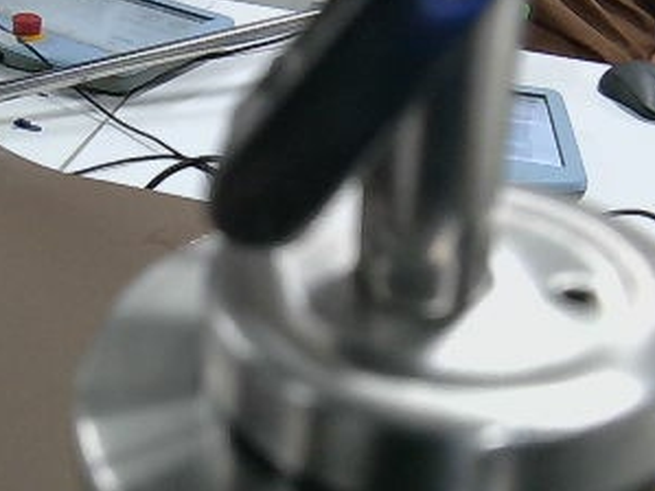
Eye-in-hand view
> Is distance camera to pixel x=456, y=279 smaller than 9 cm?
No
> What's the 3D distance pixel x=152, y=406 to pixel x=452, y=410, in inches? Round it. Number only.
2
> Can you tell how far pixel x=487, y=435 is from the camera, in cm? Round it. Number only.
13
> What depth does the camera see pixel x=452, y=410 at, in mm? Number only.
133
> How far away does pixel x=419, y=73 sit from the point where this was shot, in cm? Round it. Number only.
12
